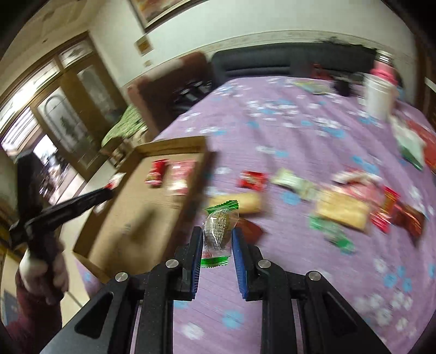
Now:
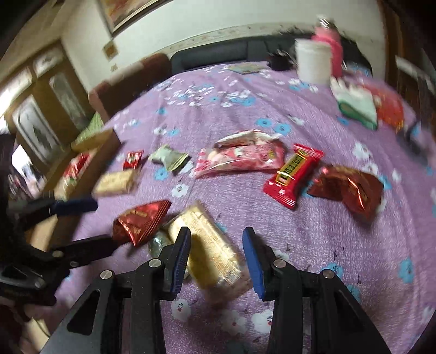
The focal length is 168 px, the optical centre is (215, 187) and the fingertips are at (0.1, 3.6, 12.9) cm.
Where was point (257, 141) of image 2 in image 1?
[365, 181]
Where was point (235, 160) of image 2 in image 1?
[356, 199]
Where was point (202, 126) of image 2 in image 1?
[308, 153]
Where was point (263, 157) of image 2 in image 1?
[373, 197]
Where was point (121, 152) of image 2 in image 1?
[220, 165]
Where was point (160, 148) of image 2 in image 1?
[281, 171]
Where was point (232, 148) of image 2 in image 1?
[350, 186]
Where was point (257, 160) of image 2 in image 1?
[370, 200]
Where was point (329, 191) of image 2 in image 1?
[402, 222]
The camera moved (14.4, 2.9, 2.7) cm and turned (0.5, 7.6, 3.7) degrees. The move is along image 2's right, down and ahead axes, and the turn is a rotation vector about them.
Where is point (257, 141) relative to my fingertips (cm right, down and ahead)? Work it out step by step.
Same point in image 1: (365, 181)
Lens distortion: too large to triangulate
Depth ≈ 16.8 cm
Right of the camera ≈ 4.4 cm
Down from the camera ≈ -4.9 cm
Offset = (right, down, depth) - fingertips = (4.4, -4.9, 16.8) - (0.1, 3.6, 12.9) = (4.3, -8.5, 3.9) cm
Would closing now pinch that exact spot? no
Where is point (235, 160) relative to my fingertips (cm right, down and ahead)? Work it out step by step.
Same point in image 1: (356, 199)
Lens distortion: too large to triangulate
Depth ≈ 16.3 cm
Right of the camera = (x - centre x) × depth / focal length = (235 - 215) × 16.3 / 168 = 1.9 cm
Down from the camera = (y - centre y) × depth / focal length = (160 - 187) × 16.3 / 168 = -2.6 cm
Offset = (right, down, depth) - fingertips = (1.9, -2.6, 16.3) - (0.1, 3.6, 12.9) = (1.8, -6.2, 3.4) cm
Would closing now pinch that exact spot? no
